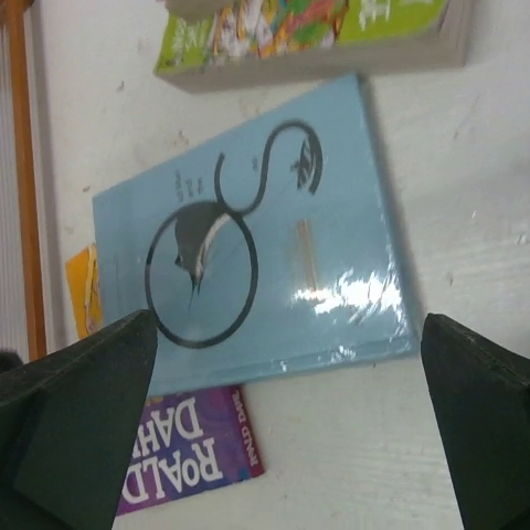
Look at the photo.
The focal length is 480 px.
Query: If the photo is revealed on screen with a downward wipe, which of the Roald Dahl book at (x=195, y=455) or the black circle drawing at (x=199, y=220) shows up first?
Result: the black circle drawing
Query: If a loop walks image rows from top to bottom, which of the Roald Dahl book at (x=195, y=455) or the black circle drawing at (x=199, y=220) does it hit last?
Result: the Roald Dahl book
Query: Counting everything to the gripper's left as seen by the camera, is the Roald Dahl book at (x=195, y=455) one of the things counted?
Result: yes
